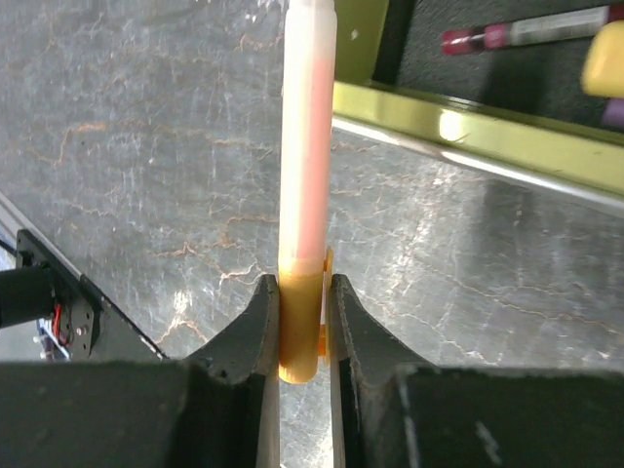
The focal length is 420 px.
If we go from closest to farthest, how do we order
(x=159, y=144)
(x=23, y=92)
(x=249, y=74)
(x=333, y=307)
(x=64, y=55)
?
(x=333, y=307)
(x=249, y=74)
(x=159, y=144)
(x=64, y=55)
(x=23, y=92)

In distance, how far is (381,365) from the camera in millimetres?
73

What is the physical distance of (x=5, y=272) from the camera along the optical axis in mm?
453

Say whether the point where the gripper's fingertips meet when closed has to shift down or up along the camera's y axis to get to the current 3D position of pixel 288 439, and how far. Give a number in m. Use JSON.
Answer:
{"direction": "down", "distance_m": 0.129}

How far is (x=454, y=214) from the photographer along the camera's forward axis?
0.209 m

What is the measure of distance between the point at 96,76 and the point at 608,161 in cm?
42.0

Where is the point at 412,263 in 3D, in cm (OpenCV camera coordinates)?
(5.4, 1.6, 22.5)

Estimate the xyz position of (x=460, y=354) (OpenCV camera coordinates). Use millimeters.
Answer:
(77, 62, 216)

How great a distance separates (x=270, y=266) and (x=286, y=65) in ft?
0.619

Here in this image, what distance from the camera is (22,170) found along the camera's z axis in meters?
0.524

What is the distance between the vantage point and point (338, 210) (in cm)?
25.0

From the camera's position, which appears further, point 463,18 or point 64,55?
point 64,55

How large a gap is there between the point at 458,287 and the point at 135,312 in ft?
1.030

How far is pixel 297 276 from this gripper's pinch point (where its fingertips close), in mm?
24

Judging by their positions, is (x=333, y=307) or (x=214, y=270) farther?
(x=214, y=270)

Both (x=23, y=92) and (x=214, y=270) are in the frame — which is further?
(x=23, y=92)

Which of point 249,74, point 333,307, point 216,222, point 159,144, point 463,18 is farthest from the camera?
point 159,144

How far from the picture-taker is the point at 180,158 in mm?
333

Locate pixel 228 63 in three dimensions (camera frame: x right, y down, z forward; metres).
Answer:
(-0.057, -0.117, 0.289)

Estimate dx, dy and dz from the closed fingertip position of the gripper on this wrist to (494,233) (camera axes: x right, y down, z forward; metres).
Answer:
(0.088, -0.017, 0.049)

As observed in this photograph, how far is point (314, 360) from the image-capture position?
132 mm

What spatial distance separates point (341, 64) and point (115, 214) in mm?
297

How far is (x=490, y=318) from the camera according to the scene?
205 millimetres

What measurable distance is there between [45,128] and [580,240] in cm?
52.3

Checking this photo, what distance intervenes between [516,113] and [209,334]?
10.59 inches

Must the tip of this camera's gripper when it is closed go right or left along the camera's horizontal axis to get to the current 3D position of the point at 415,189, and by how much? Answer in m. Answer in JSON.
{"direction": "right", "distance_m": 0.055}

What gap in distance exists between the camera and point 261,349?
8.2 cm
